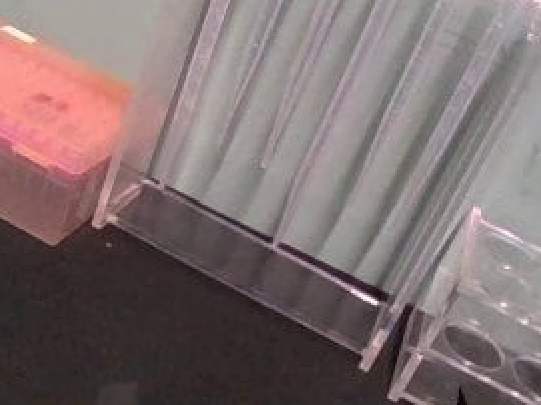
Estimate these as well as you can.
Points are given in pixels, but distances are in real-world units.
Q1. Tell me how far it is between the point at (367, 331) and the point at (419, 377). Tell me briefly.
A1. Just about 4 cm.

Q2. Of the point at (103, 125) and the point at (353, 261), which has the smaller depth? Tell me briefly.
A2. Should be the point at (103, 125).

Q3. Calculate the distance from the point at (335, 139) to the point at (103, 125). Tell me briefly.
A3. They're about 12 cm apart.

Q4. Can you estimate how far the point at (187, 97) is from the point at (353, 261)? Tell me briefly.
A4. About 13 cm, straight-line.

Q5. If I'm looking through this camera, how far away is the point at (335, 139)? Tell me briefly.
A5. It's 41 cm away.

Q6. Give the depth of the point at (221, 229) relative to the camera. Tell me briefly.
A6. I'd say 43 cm.

